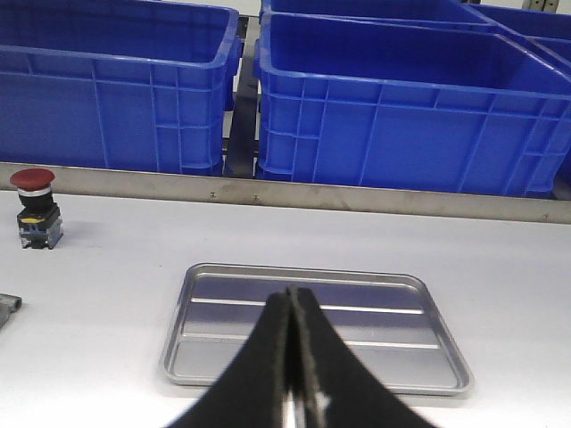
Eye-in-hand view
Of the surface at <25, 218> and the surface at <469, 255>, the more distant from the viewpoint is the surface at <469, 255>.
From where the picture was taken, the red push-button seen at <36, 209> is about 44.1 centimetres away.
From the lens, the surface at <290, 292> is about 10.9 centimetres away.
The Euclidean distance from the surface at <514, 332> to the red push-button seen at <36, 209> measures 47.2 centimetres.
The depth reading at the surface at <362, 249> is 51.0 centimetres.
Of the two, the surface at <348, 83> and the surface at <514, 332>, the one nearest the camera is the surface at <514, 332>.
